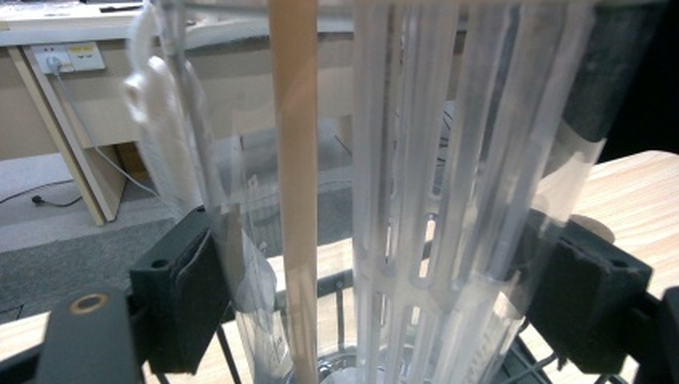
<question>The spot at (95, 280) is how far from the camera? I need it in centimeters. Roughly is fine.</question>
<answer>About 111 cm</answer>
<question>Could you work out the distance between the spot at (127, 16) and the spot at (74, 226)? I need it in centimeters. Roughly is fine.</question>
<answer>About 82 cm</answer>
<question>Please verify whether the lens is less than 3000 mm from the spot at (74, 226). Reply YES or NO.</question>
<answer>YES</answer>
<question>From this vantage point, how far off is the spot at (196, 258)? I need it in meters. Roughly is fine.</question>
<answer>About 0.07 m</answer>
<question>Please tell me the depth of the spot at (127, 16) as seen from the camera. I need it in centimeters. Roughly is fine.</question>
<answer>About 106 cm</answer>
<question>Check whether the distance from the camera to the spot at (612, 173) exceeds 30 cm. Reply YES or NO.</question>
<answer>YES</answer>
